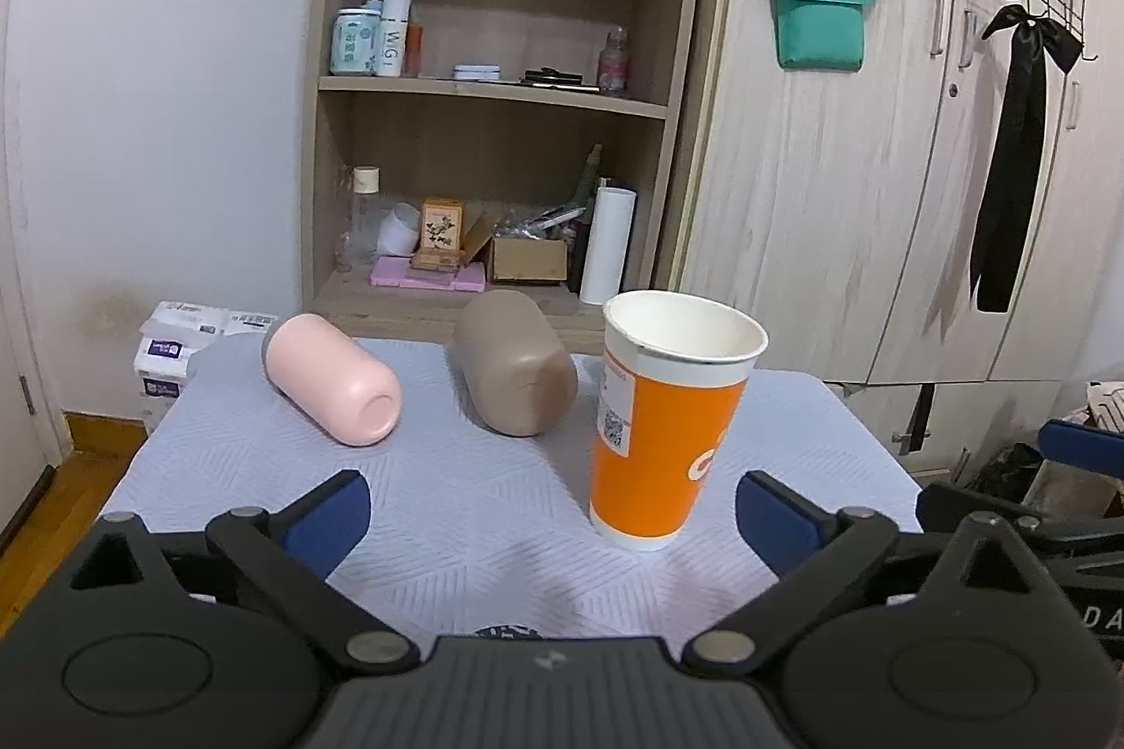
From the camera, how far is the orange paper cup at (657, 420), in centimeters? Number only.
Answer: 28.3
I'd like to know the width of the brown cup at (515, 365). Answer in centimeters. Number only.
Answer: 7.3
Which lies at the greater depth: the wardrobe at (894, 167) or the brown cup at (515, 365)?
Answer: wardrobe
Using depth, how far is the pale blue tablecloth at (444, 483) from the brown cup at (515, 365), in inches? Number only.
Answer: 3.5
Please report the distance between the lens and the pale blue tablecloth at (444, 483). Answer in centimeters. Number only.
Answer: 36.2
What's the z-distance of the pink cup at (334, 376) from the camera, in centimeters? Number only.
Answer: 35.8
